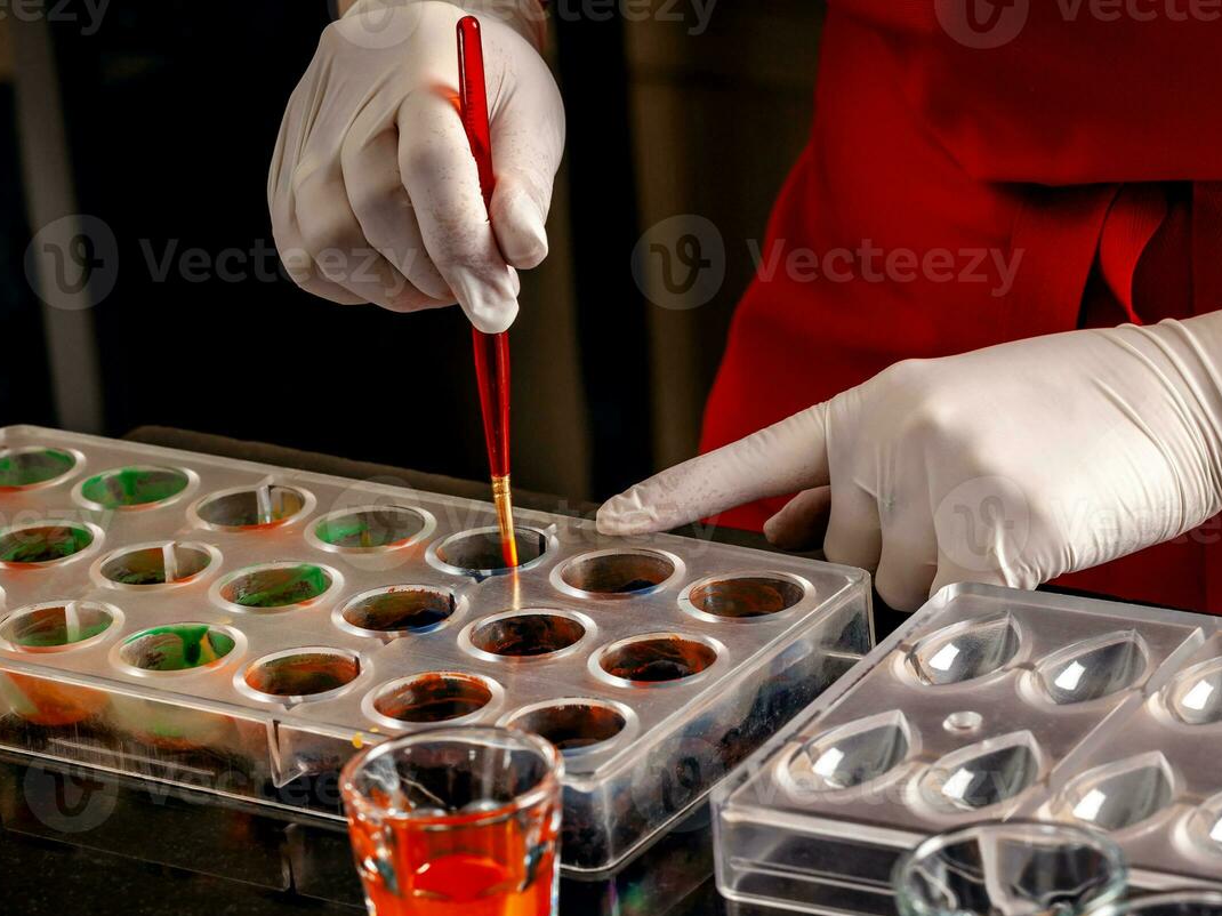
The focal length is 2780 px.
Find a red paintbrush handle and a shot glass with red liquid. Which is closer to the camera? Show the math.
Red paintbrush handle: pixel (485, 177), depth: about 83.0 cm
Shot glass with red liquid: pixel (460, 872), depth: about 59.5 cm
Comparison: 59.5 < 83.0
Closer: shot glass with red liquid
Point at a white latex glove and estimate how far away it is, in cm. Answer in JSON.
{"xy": [1042, 449], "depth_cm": 79.2}
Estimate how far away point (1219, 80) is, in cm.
82.6
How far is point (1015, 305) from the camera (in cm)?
87.9
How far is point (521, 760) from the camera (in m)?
0.619
